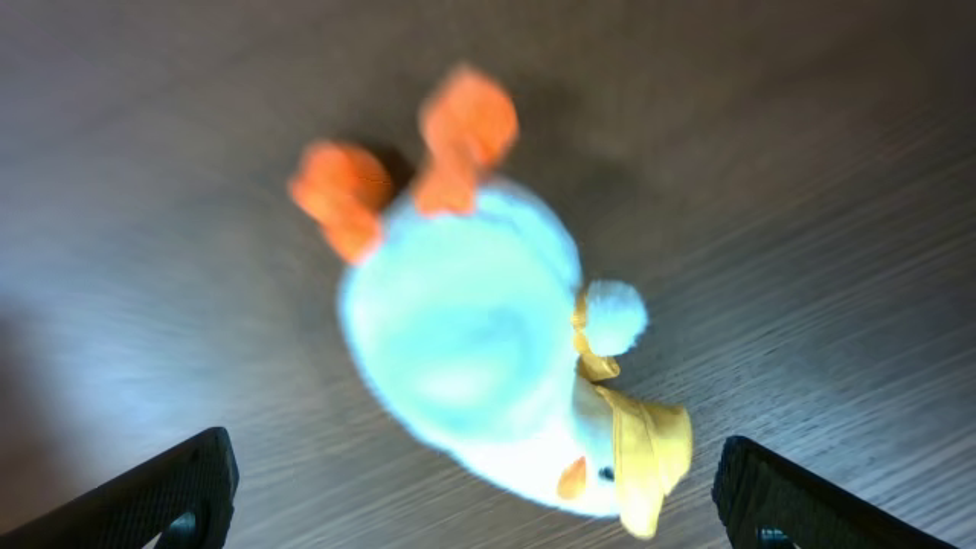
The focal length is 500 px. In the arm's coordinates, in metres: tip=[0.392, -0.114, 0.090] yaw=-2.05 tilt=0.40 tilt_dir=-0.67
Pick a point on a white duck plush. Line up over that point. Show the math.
White duck plush: pixel (482, 334)
Going straight down, the gripper lands at: (471, 391)
Gap right in the image ~ 0.002 m
Gap up in the image ~ 0.017 m
Image right, in the arm's axes = (cos(yaw), sin(yaw)) = (cos(-2.05), sin(-2.05)) = (-0.461, -0.887)
Image up, in the arm's axes = (-sin(yaw), cos(yaw)) = (0.887, -0.461)
Move = gap right * image right + gap up * image up = 0.002 * (-0.461, -0.887) + 0.017 * (0.887, -0.461) = (0.014, -0.010) m
Target = tip + move = (0.392, -0.114) + (0.014, -0.010) = (0.406, -0.124) m
Length of the move = sqrt(0.014**2 + (-0.010)**2) = 0.017 m
Lined up already (within 0.02 m)? 0.017 < 0.02, so yes
